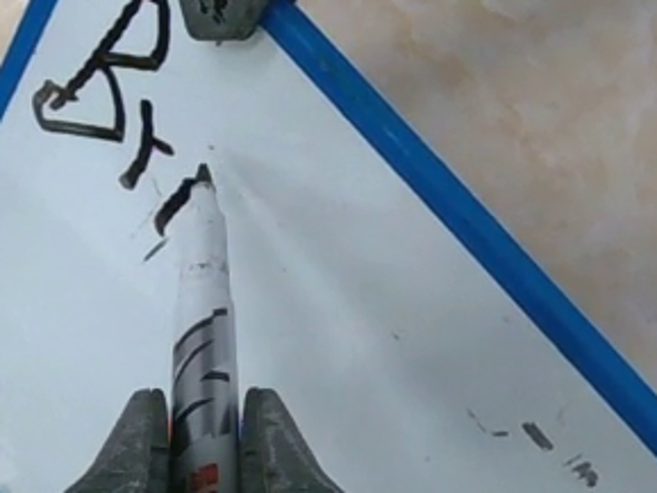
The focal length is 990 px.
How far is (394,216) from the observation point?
6.85 inches

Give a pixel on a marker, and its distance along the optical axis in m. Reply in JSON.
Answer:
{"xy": [198, 310], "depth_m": 0.153}

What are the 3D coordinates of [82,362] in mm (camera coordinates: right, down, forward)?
(-62, 29, 243)

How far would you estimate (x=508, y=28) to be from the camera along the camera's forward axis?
357 mm

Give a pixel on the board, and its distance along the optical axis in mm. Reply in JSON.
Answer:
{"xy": [367, 360], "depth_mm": 193}

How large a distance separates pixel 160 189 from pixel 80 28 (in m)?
0.036

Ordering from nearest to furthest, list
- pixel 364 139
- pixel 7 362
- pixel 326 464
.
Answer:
pixel 364 139 → pixel 326 464 → pixel 7 362

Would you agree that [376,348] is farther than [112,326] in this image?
No

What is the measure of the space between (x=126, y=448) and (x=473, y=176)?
0.258 m

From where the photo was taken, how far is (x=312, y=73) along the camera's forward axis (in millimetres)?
169

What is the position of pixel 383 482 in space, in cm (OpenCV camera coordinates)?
(1.1, 5.0, 20.7)

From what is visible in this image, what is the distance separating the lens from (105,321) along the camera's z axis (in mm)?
231

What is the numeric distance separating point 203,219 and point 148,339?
6.0 centimetres

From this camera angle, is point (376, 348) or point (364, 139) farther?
point (376, 348)

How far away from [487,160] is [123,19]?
19.1 cm

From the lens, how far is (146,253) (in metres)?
0.213

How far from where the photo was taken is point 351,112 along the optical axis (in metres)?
0.169

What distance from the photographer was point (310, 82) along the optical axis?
0.171 metres

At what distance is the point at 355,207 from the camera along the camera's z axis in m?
0.178
